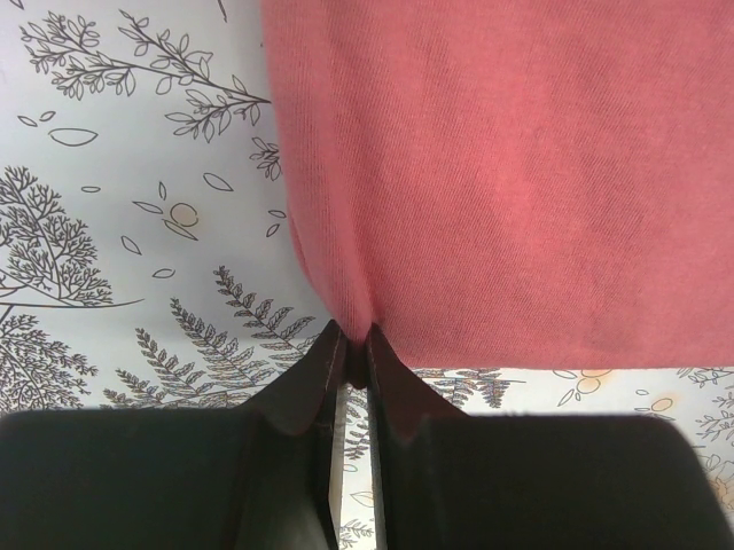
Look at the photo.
- the surface at x=209, y=501-to-surface at x=250, y=304 depth gap: 0.11 metres
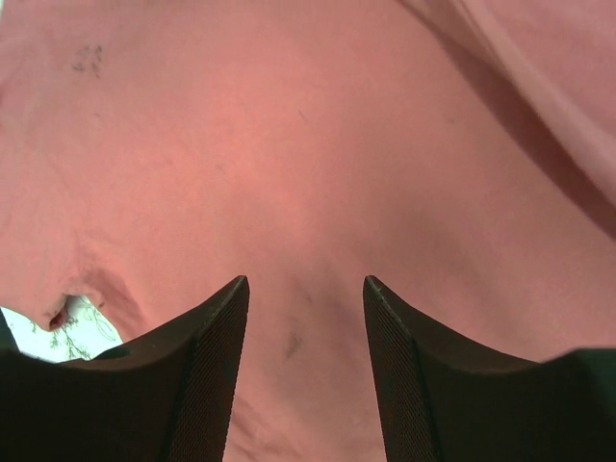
- the surface at x=439, y=410-to-surface at x=551, y=174 depth gap: 0.11 metres
